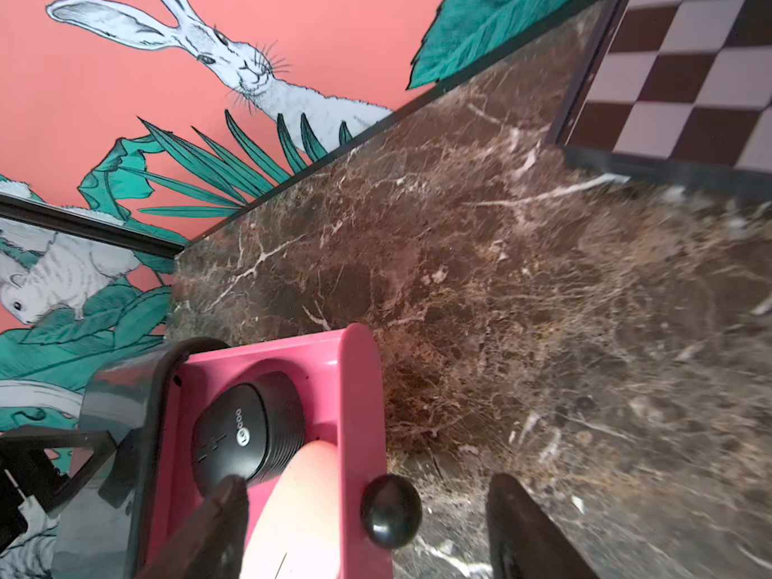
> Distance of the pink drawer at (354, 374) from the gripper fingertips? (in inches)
4.2 inches
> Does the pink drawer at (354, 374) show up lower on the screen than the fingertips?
no
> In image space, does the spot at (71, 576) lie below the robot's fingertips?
yes
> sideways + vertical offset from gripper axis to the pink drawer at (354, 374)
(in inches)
left 0.2 inches, down 1.8 inches
